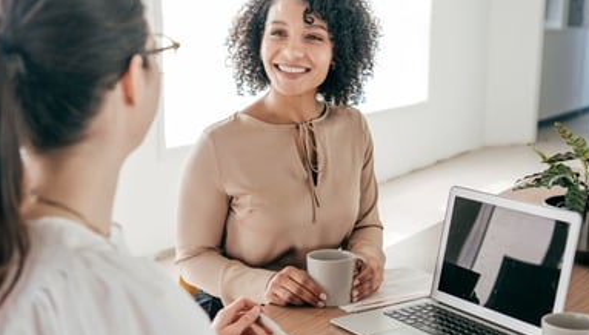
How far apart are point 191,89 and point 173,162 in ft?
1.54

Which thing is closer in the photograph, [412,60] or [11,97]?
[11,97]

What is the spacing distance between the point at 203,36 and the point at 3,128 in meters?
3.88

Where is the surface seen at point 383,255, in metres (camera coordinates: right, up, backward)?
(0.19, -0.19, -1.78)

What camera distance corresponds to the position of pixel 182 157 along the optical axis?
442 centimetres

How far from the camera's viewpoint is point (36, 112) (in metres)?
0.84

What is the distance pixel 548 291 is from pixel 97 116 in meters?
0.78

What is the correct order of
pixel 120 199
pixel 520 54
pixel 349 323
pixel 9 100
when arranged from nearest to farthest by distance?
pixel 9 100
pixel 349 323
pixel 120 199
pixel 520 54

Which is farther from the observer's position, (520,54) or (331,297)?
(520,54)

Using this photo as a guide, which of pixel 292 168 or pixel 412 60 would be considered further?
pixel 412 60

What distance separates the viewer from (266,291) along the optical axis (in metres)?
1.55

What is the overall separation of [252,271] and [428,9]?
562cm

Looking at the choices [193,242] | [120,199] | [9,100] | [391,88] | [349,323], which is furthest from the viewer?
[391,88]

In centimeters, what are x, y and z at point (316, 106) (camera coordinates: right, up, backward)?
(5, 14, -198)

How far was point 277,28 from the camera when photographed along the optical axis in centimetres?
192

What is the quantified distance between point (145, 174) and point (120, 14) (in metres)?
3.31

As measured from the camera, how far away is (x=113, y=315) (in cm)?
79

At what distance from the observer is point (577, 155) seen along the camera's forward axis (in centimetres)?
179

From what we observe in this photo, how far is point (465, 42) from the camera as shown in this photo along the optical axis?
7.83 metres

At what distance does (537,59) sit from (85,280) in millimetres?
8029

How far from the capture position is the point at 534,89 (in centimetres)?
830

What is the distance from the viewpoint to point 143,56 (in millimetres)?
929

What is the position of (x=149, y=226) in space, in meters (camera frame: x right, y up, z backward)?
(-0.72, -0.30, -4.21)
